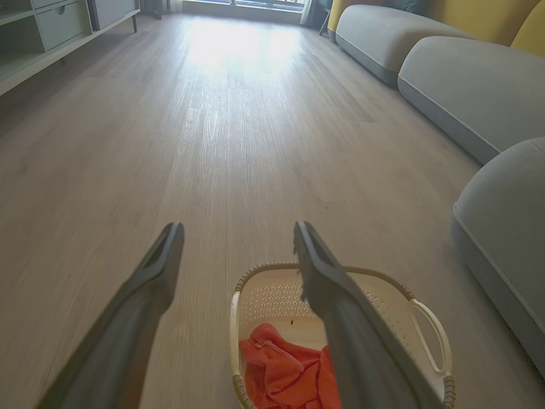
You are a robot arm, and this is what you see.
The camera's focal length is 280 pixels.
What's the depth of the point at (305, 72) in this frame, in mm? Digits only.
1828
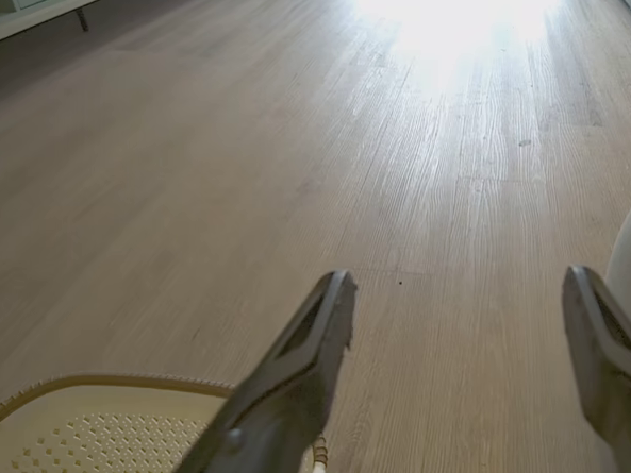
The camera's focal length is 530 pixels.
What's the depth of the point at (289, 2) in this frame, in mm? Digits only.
2150
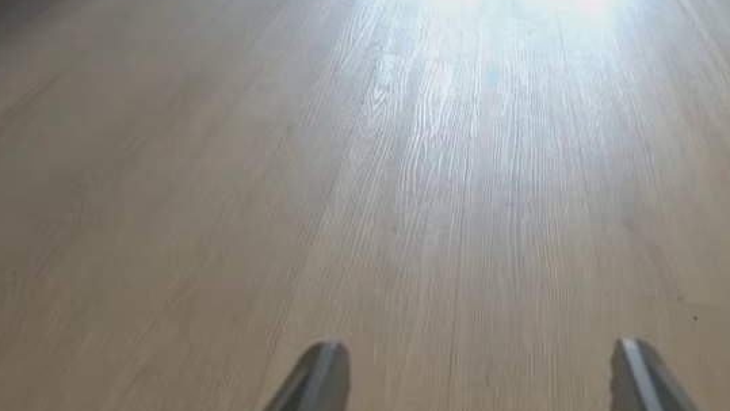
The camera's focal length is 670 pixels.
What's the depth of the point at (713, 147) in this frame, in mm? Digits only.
1087
